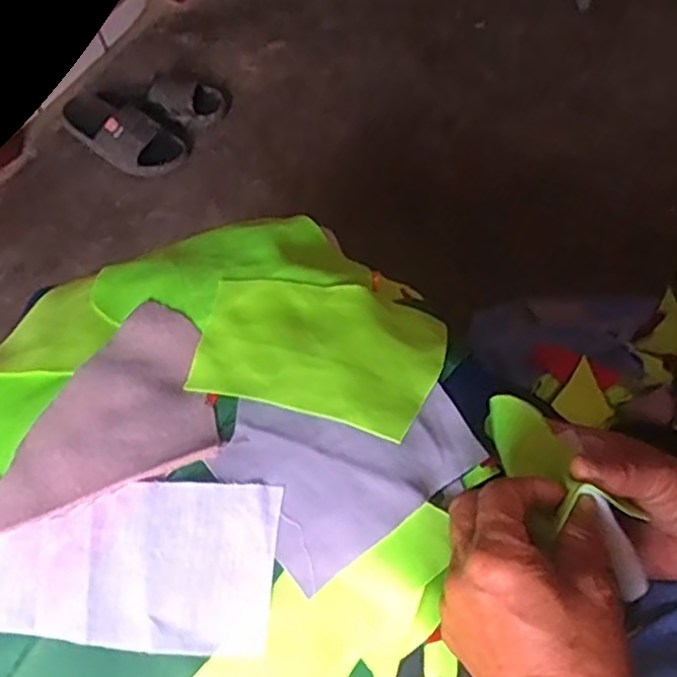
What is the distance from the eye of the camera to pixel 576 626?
0.909ft

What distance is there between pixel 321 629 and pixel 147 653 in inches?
3.34

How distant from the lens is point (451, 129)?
1475 mm

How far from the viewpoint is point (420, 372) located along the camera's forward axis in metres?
0.414

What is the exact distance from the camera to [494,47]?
151.9 cm

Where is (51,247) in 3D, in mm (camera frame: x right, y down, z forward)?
(-493, -156, 1186)

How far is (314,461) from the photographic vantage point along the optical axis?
1.199 feet

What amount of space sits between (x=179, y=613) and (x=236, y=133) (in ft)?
3.987

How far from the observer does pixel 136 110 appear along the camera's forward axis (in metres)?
1.267

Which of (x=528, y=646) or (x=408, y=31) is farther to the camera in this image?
(x=408, y=31)

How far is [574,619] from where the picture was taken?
27.8 cm

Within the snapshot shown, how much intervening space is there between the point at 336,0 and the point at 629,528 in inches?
62.88

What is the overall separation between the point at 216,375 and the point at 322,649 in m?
0.158

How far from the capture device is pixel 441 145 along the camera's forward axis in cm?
147.1

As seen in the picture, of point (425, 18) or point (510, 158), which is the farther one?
point (425, 18)

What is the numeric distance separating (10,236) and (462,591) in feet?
3.740

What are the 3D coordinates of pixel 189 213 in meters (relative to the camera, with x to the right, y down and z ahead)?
(-0.268, -0.225, 1.241)

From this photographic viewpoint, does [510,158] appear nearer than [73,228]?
No

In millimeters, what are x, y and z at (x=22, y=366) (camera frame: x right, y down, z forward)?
(-191, 17, 418)

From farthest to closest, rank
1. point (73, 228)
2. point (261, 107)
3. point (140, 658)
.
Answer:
point (261, 107)
point (73, 228)
point (140, 658)

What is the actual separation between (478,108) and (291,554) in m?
1.289

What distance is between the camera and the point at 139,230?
1185mm

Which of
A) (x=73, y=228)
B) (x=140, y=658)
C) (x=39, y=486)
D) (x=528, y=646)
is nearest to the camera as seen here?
(x=528, y=646)
